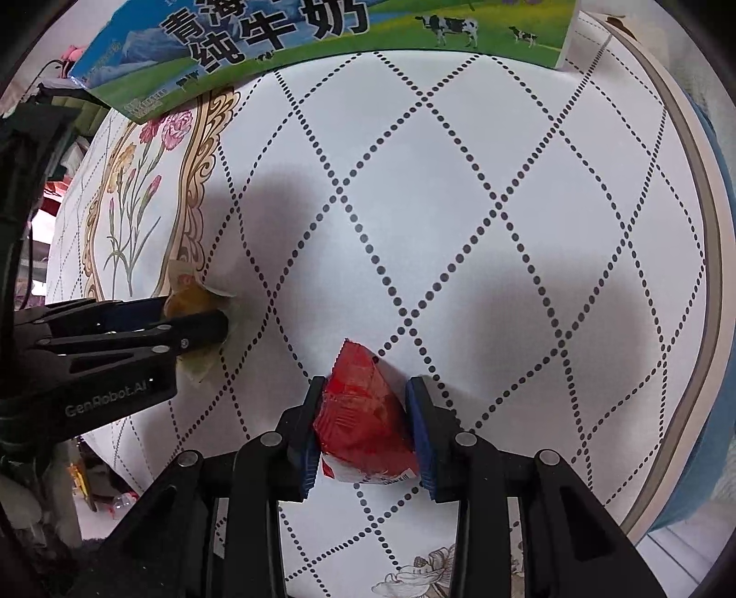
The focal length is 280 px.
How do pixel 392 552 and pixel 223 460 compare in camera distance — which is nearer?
pixel 223 460

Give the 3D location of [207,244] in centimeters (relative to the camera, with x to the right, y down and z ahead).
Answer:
(-8.2, -3.5, 12.8)

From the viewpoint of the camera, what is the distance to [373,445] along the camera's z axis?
8.7 centimetres

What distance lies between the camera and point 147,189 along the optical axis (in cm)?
14.2

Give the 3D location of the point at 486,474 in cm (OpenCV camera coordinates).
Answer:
(3.1, 4.2, 6.0)

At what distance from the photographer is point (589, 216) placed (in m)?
0.080

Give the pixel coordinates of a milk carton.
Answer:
(321, 32)

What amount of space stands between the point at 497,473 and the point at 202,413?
0.150 m

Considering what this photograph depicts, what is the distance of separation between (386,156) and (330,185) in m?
0.024

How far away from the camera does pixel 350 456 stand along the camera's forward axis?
84mm

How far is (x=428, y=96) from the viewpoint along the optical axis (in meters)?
0.092

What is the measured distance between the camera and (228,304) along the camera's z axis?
0.125 meters

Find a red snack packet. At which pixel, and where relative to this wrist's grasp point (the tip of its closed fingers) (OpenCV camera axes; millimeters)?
(363, 414), offset (-2, -3, -40)

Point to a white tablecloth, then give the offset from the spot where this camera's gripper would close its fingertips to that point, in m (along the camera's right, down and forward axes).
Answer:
[506,161], offset (0.051, -0.092, -0.045)

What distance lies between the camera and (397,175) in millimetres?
94

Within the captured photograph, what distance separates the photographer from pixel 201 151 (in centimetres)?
13.0

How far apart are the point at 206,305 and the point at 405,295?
0.096m

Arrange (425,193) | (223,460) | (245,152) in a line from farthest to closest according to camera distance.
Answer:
(245,152)
(425,193)
(223,460)

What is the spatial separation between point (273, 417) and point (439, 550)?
0.106m

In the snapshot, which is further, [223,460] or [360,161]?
[360,161]
